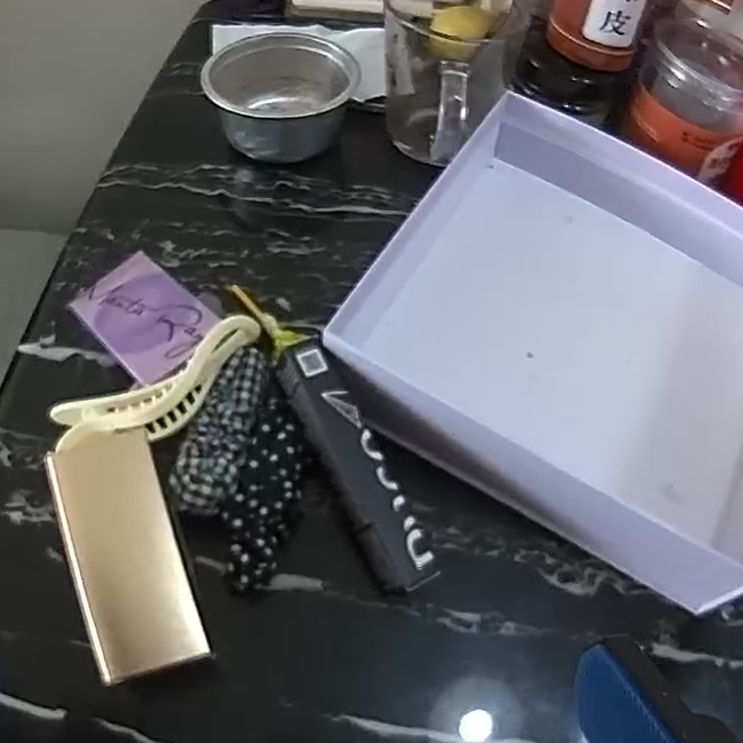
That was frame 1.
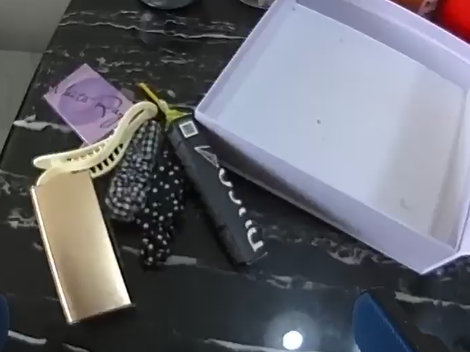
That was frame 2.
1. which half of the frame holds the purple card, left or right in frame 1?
Left
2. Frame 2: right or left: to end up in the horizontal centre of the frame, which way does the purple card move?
Right
